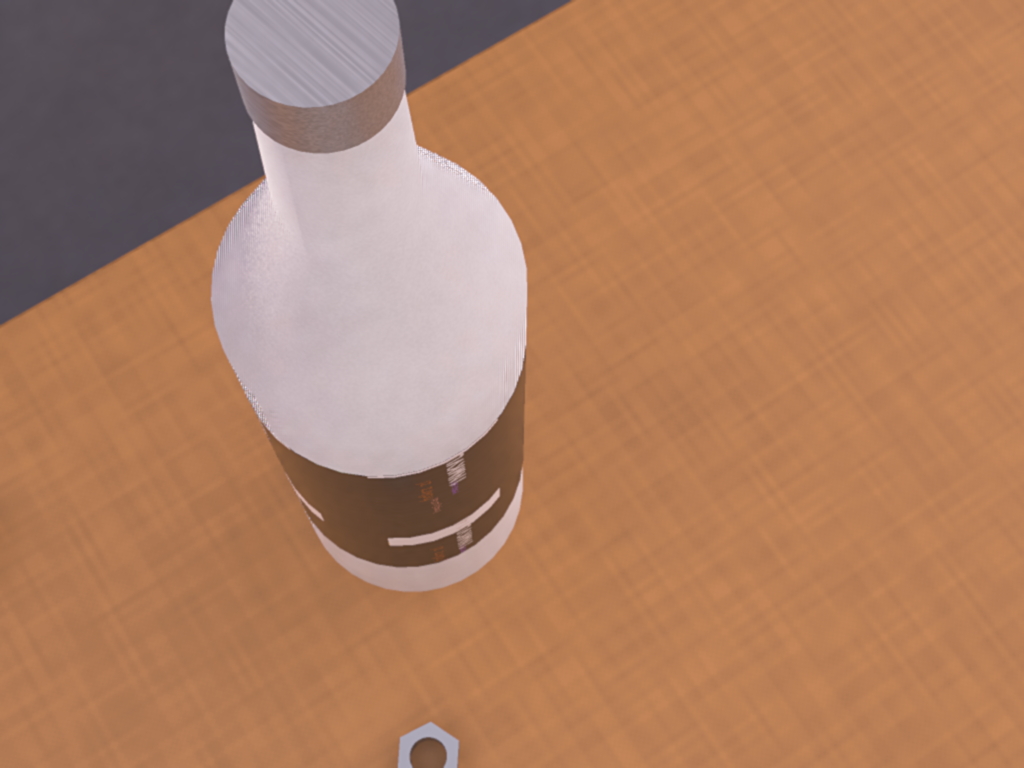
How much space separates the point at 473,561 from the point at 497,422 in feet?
0.424

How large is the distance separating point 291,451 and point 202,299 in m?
0.187

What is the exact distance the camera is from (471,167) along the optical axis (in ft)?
1.958

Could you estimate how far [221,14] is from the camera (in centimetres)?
98.9

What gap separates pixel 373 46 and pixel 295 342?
96 millimetres

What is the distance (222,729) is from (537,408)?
0.155m

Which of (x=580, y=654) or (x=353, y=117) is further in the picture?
(x=580, y=654)

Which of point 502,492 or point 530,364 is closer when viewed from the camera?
point 502,492

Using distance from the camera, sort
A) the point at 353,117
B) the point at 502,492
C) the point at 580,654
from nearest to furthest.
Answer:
the point at 353,117 → the point at 502,492 → the point at 580,654

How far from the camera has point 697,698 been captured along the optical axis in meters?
0.534

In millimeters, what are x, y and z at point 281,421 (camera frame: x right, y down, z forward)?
(-55, 9, 380)

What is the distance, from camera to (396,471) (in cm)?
40.0

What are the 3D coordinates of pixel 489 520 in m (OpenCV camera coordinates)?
(-0.007, 0.043, 0.496)

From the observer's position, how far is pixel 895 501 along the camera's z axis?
0.555m

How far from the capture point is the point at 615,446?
0.562m

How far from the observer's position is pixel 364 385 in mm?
356

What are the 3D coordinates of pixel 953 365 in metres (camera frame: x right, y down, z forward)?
(0.159, -0.007, 0.572)

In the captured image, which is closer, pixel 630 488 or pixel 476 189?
pixel 476 189

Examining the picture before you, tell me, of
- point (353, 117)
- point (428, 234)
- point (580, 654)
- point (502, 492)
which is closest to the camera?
point (353, 117)

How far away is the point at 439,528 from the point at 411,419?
0.345 ft

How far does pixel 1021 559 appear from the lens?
0.549m

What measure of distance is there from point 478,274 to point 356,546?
0.159 m

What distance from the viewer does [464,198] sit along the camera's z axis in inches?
14.01
